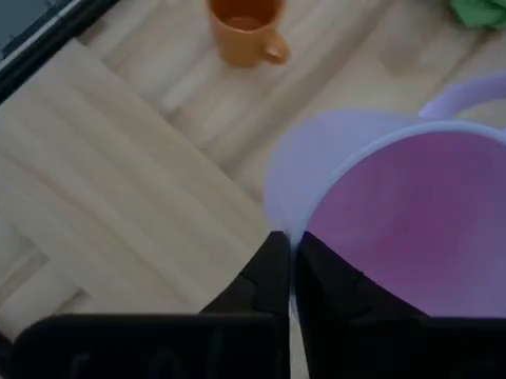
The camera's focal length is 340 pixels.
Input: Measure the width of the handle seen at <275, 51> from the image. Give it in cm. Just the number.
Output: 2.9
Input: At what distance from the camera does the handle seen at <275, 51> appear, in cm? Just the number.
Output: 37.0
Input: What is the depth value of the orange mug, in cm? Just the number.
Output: 41.8
